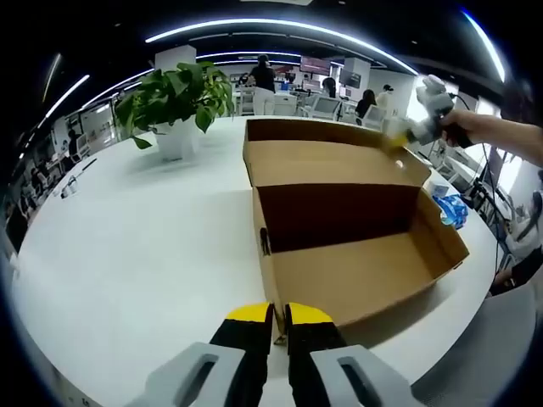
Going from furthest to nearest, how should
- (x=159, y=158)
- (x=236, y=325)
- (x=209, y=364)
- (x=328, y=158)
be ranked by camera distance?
(x=159, y=158), (x=328, y=158), (x=236, y=325), (x=209, y=364)

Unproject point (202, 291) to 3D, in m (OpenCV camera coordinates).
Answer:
(-0.096, 0.088, 0.195)

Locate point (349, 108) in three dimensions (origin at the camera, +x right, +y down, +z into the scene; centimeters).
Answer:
(144.4, -230.9, 296.7)

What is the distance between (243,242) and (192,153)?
38.2cm

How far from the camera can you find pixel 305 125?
0.940 ft

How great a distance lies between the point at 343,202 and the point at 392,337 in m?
0.194

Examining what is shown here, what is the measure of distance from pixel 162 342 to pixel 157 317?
34mm

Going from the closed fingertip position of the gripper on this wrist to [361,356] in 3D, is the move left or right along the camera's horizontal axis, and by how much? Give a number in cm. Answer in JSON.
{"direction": "right", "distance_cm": 3.5}

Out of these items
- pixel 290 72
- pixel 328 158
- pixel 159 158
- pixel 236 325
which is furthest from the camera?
pixel 290 72

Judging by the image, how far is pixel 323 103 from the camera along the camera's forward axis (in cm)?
209.7

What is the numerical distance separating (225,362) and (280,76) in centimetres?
644.0

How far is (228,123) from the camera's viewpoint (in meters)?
0.749

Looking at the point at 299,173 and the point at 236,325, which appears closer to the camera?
the point at 236,325

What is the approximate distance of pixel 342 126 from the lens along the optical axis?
296 mm

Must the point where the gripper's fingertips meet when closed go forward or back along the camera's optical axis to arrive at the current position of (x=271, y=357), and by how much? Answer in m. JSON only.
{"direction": "forward", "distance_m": 0.022}

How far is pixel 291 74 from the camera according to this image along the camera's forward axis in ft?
14.314

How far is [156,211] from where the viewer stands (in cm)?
28.8

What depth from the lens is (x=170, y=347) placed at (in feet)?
0.442

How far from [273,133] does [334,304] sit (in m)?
0.279

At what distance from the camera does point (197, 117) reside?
32.9cm

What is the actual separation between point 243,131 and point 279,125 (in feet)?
1.474

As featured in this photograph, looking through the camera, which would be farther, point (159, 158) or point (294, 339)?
point (159, 158)

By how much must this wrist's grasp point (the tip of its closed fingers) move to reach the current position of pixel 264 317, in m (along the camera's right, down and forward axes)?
(-0.006, 0.002, -0.037)

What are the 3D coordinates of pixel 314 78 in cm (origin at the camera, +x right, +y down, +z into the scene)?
(67.8, -282.0, 266.8)

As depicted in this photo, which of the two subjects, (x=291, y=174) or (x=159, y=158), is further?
(x=159, y=158)

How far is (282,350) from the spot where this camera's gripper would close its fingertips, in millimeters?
92

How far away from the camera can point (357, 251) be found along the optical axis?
237 millimetres
